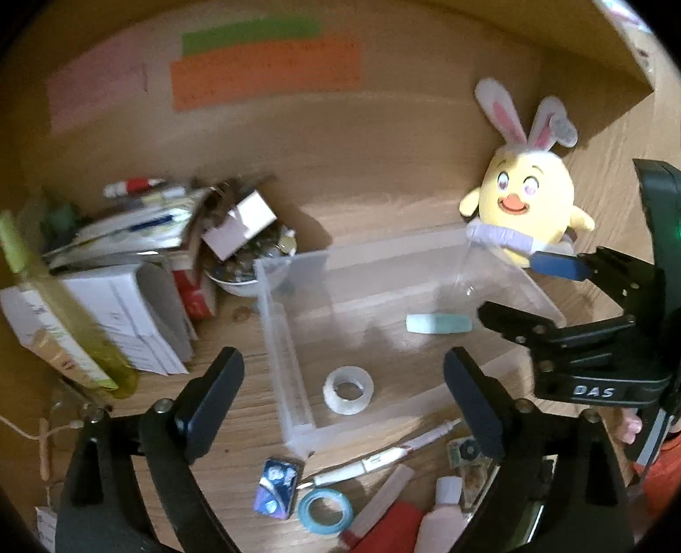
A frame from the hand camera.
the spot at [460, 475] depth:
0.16m.
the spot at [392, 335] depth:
0.27m.
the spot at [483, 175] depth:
0.38m.
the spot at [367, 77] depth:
0.25m.
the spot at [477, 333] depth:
0.27m.
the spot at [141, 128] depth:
0.20m.
